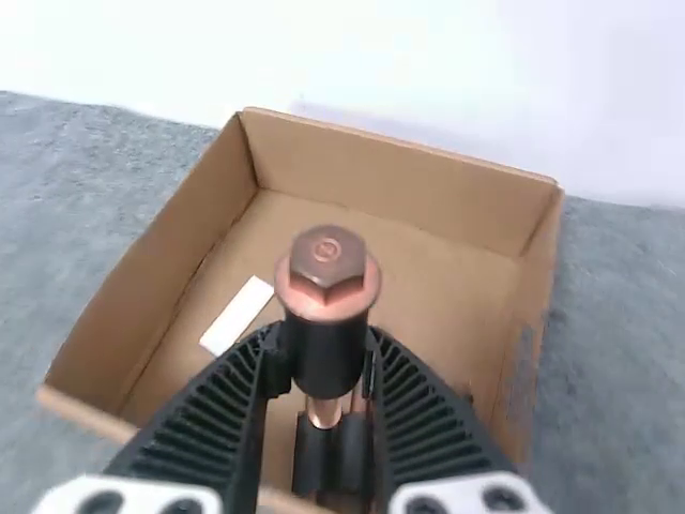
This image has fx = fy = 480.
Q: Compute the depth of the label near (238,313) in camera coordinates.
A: approx. 282 millimetres
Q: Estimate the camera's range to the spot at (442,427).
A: approx. 93 millimetres
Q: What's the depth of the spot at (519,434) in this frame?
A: approx. 198 millimetres
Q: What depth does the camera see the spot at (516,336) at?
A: approx. 257 millimetres
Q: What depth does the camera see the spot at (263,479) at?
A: approx. 238 millimetres
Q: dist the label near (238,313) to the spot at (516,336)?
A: approx. 154 millimetres
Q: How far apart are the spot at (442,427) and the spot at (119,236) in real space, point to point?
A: approx. 283 millimetres
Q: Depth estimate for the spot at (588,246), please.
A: approx. 313 millimetres
